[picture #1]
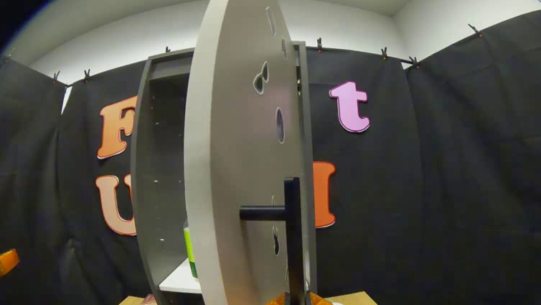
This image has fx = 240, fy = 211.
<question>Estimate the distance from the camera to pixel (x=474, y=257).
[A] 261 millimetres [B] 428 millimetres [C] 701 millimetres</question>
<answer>[A] 261 millimetres</answer>
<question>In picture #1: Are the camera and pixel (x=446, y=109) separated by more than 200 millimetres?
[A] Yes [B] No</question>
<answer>[A] Yes</answer>
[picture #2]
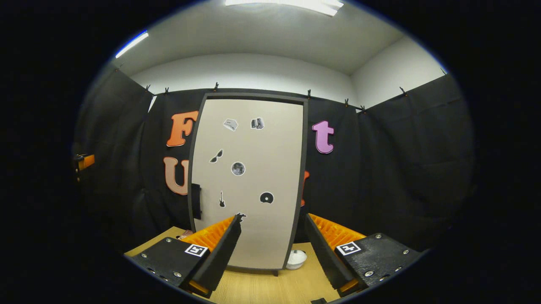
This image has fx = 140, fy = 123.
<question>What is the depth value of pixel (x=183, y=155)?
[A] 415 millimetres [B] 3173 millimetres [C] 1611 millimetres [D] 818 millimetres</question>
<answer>[D] 818 millimetres</answer>
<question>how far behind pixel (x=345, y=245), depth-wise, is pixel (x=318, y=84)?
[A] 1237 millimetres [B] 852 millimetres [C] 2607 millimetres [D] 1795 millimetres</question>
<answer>[A] 1237 millimetres</answer>
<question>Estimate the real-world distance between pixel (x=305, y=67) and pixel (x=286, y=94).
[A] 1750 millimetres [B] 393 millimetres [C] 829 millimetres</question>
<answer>[C] 829 millimetres</answer>
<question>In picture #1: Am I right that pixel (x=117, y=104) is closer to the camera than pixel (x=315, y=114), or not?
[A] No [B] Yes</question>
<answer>[A] No</answer>
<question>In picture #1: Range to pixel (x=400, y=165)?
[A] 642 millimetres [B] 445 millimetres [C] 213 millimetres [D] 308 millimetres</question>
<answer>[B] 445 millimetres</answer>
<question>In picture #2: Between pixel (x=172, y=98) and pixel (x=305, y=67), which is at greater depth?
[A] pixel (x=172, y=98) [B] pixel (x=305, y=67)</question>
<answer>[B] pixel (x=305, y=67)</answer>
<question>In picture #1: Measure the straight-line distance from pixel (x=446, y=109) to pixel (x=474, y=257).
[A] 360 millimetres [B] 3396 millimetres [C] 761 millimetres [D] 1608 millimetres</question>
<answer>[A] 360 millimetres</answer>
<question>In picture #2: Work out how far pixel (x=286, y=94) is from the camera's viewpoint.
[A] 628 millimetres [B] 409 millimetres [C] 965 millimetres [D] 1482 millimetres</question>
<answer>[C] 965 millimetres</answer>
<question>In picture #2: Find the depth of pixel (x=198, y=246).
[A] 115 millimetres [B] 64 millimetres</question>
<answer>[B] 64 millimetres</answer>
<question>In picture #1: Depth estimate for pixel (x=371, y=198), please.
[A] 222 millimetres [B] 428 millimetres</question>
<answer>[B] 428 millimetres</answer>
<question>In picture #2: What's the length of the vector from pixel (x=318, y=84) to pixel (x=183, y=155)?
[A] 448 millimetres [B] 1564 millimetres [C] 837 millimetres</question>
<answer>[B] 1564 millimetres</answer>
